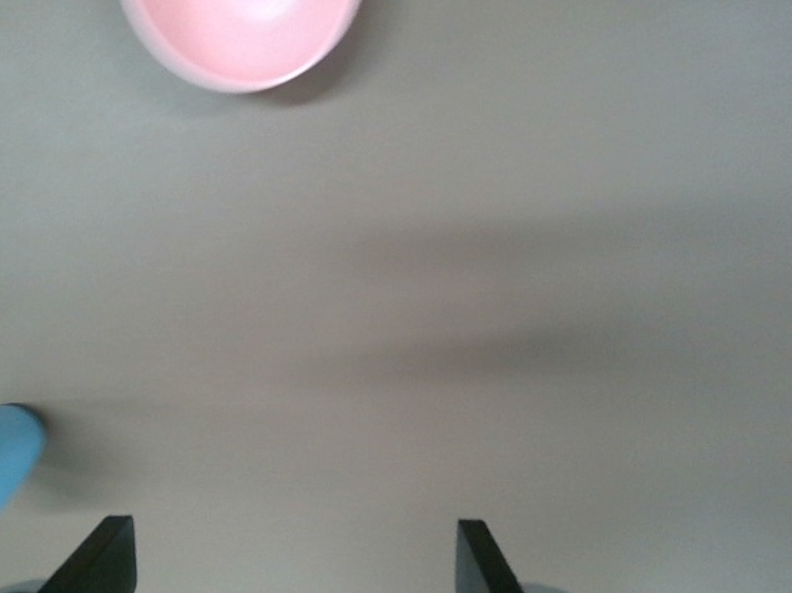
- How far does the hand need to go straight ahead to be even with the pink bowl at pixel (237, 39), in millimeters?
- 218 mm
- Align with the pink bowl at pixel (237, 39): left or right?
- left
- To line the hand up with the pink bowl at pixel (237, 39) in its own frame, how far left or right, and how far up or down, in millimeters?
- left 52 mm and up 224 mm
